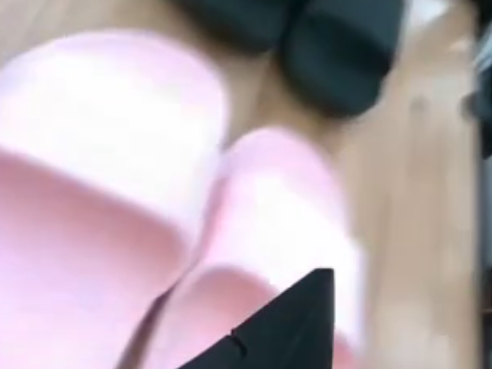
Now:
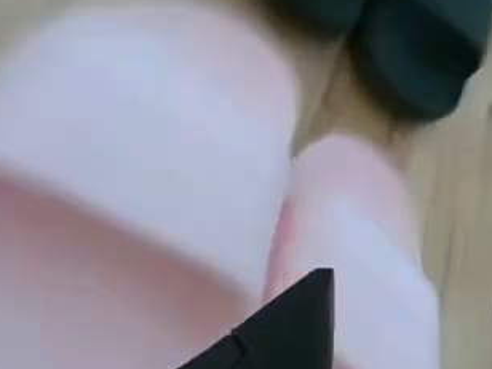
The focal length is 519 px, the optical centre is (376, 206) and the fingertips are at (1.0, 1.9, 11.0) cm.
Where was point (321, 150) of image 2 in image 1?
[253, 141]
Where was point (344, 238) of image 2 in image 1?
[276, 209]
